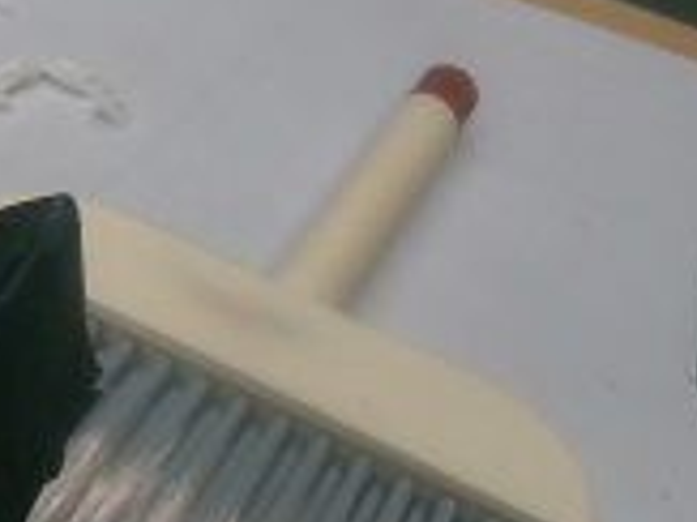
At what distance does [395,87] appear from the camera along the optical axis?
1.162 ft

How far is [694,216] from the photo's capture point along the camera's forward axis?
333 mm

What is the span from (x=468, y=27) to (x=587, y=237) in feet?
0.46

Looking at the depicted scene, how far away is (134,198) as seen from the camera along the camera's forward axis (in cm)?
27.0

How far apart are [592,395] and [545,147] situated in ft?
0.40

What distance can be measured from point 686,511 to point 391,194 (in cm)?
12.1

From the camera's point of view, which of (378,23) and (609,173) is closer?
(609,173)

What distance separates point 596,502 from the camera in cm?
22.5

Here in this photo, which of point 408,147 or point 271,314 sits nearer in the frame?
point 271,314

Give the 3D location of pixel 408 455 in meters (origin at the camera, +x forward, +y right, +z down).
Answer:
(0.194, 0.012, 0.040)

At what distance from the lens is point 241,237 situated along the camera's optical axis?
268 millimetres

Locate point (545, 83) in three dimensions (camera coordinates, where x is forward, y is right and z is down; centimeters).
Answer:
(38.4, 8.1, -7.4)

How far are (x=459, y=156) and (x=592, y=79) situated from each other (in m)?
0.10

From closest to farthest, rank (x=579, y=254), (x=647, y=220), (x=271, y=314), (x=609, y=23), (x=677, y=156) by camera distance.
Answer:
1. (x=271, y=314)
2. (x=579, y=254)
3. (x=647, y=220)
4. (x=677, y=156)
5. (x=609, y=23)

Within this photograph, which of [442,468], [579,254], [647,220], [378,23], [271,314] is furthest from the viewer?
[378,23]

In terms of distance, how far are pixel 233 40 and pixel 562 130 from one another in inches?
5.16

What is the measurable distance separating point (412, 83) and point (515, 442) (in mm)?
190

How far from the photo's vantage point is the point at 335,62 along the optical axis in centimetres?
35.9

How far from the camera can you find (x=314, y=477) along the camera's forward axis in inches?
7.61

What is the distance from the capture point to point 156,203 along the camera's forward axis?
27.1cm

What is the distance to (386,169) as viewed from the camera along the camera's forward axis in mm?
294

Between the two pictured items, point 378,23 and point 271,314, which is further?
point 378,23

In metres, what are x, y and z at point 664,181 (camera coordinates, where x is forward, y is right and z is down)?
(0.346, 0.117, -0.030)
